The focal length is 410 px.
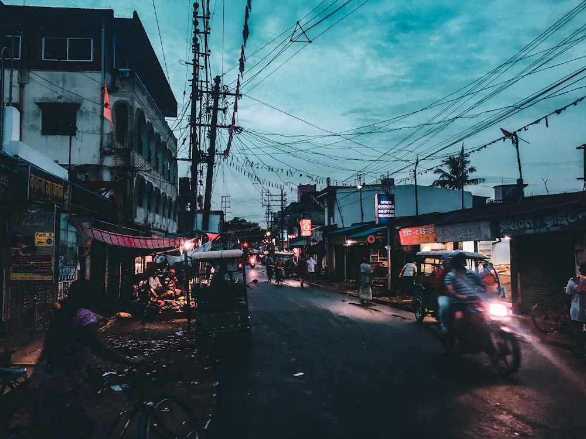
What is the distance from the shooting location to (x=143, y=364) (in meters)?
3.87

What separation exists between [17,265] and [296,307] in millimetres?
10407

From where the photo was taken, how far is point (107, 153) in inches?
863

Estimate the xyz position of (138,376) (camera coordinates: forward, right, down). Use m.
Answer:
(3.75, -1.42, 1.45)

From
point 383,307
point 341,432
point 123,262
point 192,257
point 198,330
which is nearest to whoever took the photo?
point 341,432

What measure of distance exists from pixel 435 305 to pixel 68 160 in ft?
64.9

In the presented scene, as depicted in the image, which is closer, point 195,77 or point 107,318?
point 107,318

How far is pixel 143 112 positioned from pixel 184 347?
62.4 ft

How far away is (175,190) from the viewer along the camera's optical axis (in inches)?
1497

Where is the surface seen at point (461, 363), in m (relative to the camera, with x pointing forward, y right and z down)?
(7.91, 3.26, 2.80)

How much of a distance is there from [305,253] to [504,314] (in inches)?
1557

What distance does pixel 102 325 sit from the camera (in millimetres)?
13055

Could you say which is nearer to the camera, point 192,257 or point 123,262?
point 192,257

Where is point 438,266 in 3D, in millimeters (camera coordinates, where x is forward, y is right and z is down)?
(12938, 4611, 1494)

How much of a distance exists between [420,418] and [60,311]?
14.3 ft

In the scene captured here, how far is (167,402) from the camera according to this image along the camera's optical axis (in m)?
4.12

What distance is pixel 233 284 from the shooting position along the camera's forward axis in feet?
36.3

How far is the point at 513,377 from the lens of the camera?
22.7 feet

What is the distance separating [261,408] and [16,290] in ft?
21.8

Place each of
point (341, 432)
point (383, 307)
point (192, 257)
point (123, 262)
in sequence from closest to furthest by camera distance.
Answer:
point (341, 432) → point (192, 257) → point (383, 307) → point (123, 262)

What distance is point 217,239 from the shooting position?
2297 cm

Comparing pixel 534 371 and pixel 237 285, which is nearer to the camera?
pixel 534 371

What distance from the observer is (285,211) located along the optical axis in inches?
3083
